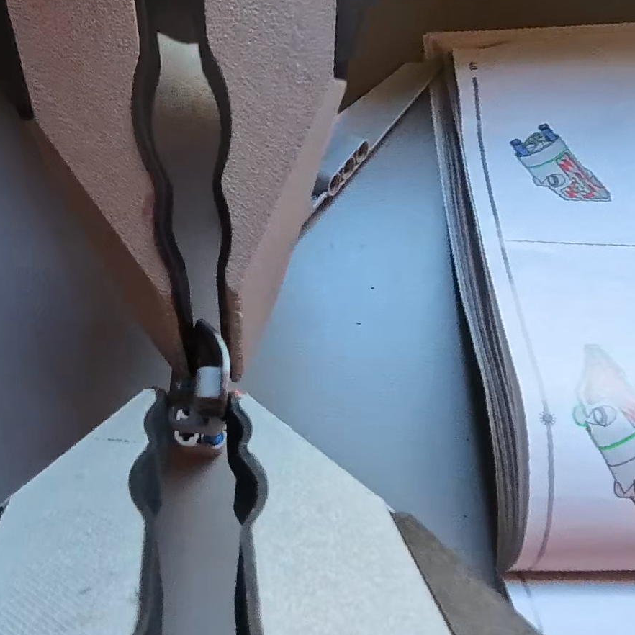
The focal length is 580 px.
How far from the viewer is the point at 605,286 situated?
195 millimetres

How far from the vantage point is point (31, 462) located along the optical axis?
16.0 centimetres

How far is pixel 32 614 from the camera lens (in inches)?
2.47

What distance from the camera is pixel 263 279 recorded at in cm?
13.3

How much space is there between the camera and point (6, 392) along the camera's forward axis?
0.557 feet

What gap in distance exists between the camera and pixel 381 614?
0.073 m

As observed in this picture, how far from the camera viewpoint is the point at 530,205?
0.700 ft

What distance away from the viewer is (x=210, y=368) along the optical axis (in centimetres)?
12.7

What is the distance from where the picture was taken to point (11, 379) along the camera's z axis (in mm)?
172

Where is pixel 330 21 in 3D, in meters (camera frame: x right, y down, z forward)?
(-0.001, -0.051, 0.124)
